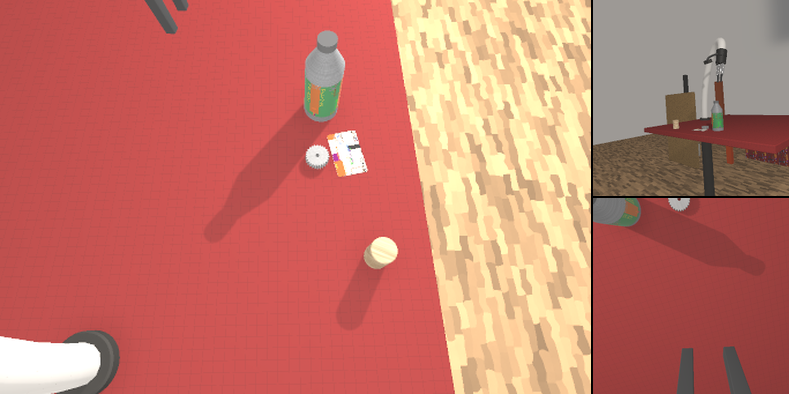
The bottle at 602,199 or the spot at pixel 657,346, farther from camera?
the spot at pixel 657,346
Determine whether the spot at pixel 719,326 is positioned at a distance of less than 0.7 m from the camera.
yes
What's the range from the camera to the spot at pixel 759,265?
about 0.407 m
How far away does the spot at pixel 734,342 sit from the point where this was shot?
about 0.470 m
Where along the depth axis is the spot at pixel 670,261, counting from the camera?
about 0.400 m
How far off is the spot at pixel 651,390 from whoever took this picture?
about 0.514 m
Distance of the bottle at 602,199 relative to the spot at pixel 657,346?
about 0.343 m
